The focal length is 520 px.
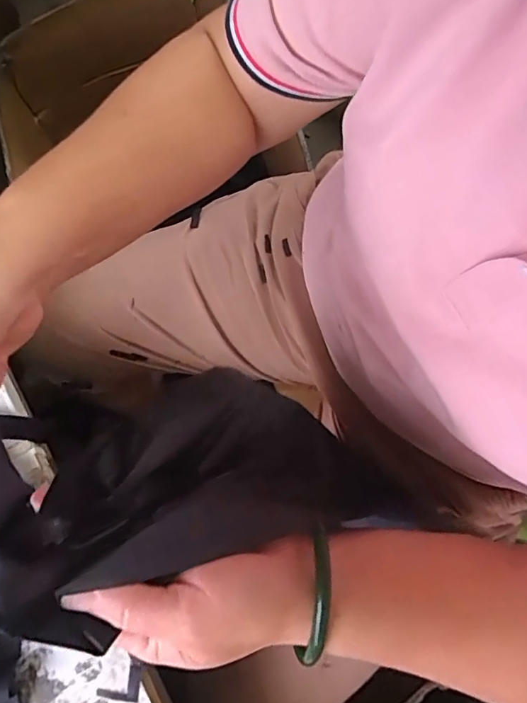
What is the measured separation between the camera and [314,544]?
29.4cm

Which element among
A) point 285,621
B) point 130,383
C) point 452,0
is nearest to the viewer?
point 452,0

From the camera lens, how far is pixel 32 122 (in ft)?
2.981

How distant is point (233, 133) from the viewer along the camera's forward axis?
1.038 ft

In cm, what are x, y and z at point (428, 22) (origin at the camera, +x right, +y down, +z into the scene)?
(7.1, -14.3, 21.7)

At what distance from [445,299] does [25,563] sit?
0.241 meters

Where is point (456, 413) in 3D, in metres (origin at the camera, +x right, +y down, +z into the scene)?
(0.117, 0.037, 0.328)

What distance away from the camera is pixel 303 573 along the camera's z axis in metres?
0.277

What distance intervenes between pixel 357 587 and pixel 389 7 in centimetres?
27.5

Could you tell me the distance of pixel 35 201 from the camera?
0.773 feet

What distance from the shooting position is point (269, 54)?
0.905 feet

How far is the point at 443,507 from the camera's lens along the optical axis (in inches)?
19.01

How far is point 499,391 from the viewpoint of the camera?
28.6 centimetres

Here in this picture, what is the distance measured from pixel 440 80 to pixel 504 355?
0.462 feet

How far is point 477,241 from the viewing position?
26.1 centimetres

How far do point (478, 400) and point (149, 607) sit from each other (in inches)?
8.02

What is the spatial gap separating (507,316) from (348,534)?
0.147 meters

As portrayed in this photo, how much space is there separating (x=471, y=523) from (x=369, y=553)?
0.759 ft

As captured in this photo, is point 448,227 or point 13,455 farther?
point 13,455

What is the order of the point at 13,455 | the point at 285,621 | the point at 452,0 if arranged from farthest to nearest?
1. the point at 13,455
2. the point at 285,621
3. the point at 452,0

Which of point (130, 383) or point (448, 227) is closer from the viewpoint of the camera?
point (448, 227)

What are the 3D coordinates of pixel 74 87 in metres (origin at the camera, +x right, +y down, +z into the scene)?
(-0.339, -0.473, 0.872)

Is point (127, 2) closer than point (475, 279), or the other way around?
point (475, 279)
